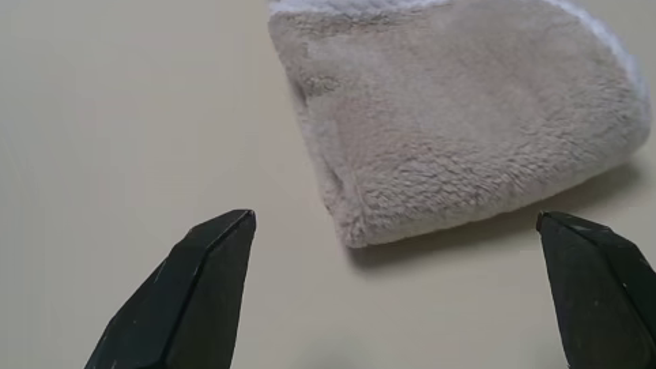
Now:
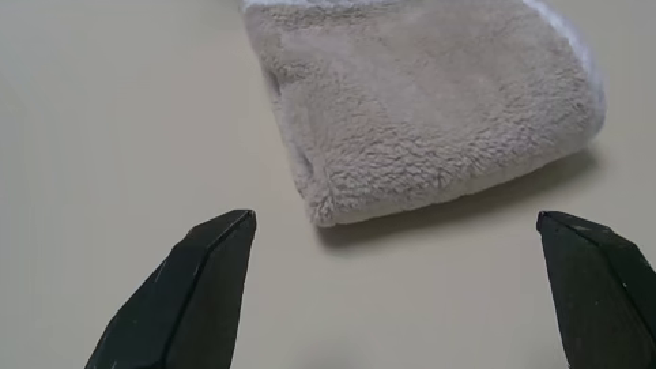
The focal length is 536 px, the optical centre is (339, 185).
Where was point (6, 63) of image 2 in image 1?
out of view
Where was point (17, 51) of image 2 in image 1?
out of view
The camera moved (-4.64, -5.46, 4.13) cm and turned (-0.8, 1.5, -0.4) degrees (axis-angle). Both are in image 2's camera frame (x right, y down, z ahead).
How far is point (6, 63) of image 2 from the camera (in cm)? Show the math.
Match in image 1: out of view, so can't triangulate
Depth ≈ 26.0 cm
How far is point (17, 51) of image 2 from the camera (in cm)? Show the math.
Match in image 1: out of view, so can't triangulate
Depth ≈ 26.6 cm
